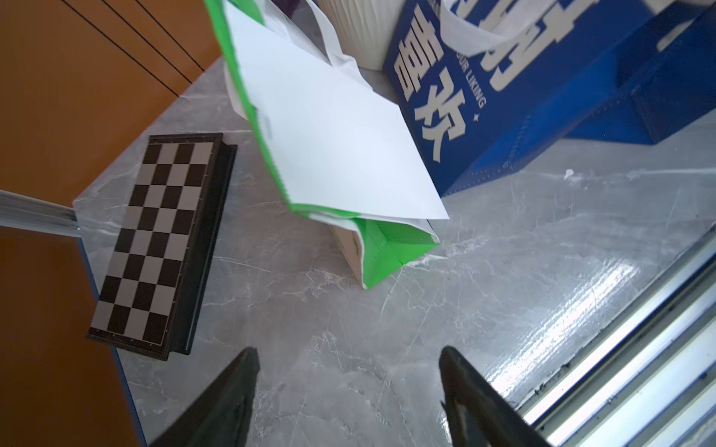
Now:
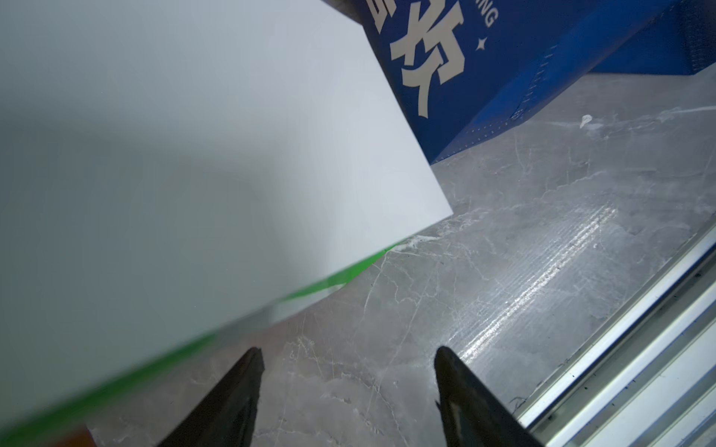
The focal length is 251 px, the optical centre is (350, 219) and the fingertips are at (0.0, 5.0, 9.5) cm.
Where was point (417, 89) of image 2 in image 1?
[433, 142]
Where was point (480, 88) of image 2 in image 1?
[475, 145]
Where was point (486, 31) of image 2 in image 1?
[479, 110]
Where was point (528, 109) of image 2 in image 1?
[515, 161]
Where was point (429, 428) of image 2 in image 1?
[432, 424]
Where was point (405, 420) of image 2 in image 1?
[411, 414]
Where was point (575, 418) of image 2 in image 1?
[561, 428]
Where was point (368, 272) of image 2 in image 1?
[386, 281]
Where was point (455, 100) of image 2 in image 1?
[459, 151]
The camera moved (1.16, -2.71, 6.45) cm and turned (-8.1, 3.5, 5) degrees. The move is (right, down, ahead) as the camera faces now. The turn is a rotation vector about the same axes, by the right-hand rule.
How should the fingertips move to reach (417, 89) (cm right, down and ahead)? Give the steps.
Match in image 1: (433, 142)
Lens distortion: small
With the camera's turn undone = (433, 142) rotated by (8.1, -3.5, -5) degrees = (412, 96)
Shift in y = 96 − 89 = 7 px, too small to triangulate
Depth by eye ≈ 19.8 cm
Right of the camera ≈ 5.3 cm
Down from the camera ≈ -9.6 cm
From the fingertips = (right, down, depth) − fingertips = (5.3, -9.6, 19.8) − (0.0, 5.0, 9.5) = (5.3, -14.6, 10.3) cm
If I closed now, would that point be between the fingertips? no
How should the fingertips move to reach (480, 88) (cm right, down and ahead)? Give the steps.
Match in image 1: (475, 145)
Lens distortion: small
With the camera's turn undone = (475, 145) rotated by (8.1, -3.5, -5) degrees = (454, 97)
Shift in x = 454 − 480 = -26 px
Pixels from centre = 454 − 350 = 104 px
Depth = (focal length × move right − pixels from centre × move ahead) ÷ shift = (251 × 1.16 − 104 × 6.45) ÷ (-26) = (291.16 − 670.8) ÷ (-26) = -379.64 ÷ (-26) = 14.6 cm
Right of the camera ≈ 7.6 cm
Down from the camera ≈ -7.2 cm
From the fingertips = (right, down, depth) − fingertips = (7.6, -7.2, 14.6) − (0.0, 5.0, 9.5) = (7.6, -12.2, 5.1) cm
If I closed now, would that point be between the fingertips? no
